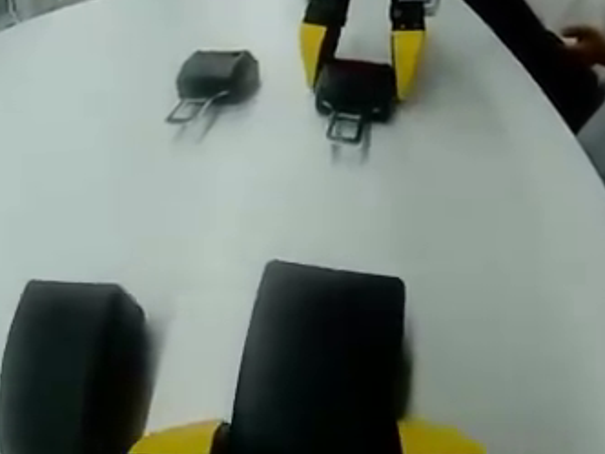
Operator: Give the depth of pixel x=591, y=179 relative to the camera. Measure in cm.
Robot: roughly 21.7 cm
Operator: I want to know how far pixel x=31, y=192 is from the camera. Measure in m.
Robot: roughly 0.218 m
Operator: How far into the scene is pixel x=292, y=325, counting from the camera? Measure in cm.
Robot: roughly 11.5 cm
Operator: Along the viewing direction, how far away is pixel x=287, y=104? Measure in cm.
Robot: roughly 26.9 cm
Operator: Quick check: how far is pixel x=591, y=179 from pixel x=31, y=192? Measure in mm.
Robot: roughly 389 mm
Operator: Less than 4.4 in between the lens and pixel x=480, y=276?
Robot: no
